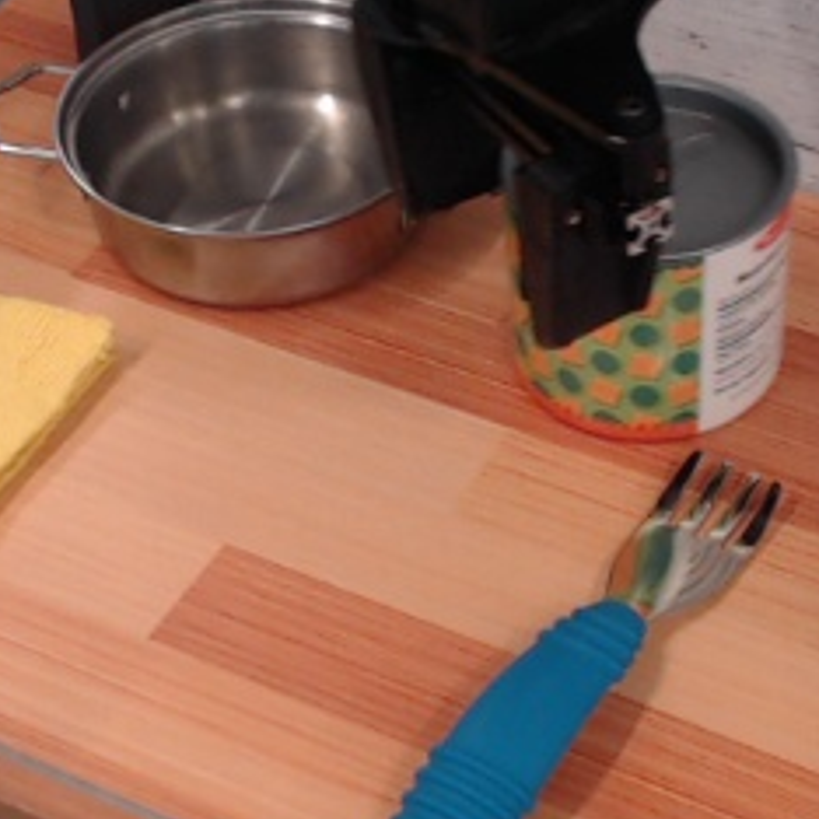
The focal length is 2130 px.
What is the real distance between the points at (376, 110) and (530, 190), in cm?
6.7
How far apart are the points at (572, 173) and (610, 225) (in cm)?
1.3
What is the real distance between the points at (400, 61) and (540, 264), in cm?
5.8
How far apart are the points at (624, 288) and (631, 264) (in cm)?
0.6
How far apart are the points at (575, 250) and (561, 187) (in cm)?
1.6
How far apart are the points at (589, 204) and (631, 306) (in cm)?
4.4
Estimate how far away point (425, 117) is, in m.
0.460
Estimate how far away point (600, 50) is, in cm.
40.3
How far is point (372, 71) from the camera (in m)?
0.451
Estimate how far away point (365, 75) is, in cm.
45.5
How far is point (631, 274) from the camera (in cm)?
43.9
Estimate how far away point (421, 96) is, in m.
0.456
